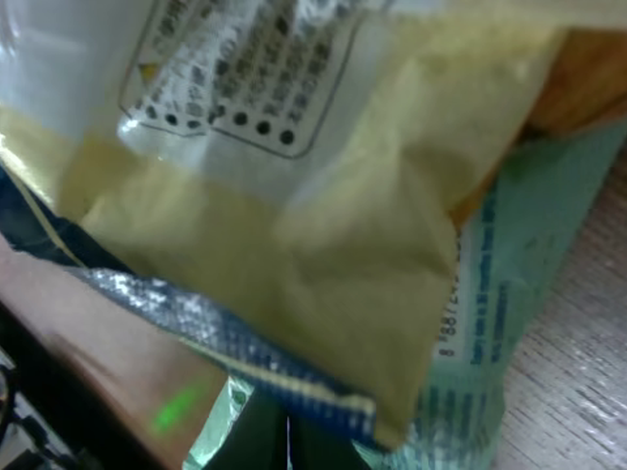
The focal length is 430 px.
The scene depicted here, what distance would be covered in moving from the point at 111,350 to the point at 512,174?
0.219 metres

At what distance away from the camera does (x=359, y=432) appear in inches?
2.53

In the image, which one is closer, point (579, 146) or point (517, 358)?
point (579, 146)

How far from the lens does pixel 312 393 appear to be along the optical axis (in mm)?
66

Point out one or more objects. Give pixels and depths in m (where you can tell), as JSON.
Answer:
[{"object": "teal packet", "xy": [528, 300], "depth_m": 0.085}, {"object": "yellow packet", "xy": [293, 196]}]

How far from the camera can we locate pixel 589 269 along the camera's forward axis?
8.0cm

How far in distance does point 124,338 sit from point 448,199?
0.625ft

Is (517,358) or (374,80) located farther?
(517,358)

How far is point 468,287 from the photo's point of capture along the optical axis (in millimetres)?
84

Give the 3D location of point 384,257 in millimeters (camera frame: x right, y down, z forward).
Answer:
(11, 3, 66)

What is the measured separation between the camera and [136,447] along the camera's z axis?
269mm

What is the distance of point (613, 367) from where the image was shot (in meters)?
0.085

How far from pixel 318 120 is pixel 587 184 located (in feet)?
0.150

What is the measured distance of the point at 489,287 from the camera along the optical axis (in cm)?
8.4

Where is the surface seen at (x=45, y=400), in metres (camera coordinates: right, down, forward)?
(-0.185, 0.114, 0.279)

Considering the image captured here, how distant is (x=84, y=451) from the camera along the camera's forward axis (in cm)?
26.3

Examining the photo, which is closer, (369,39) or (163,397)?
(369,39)
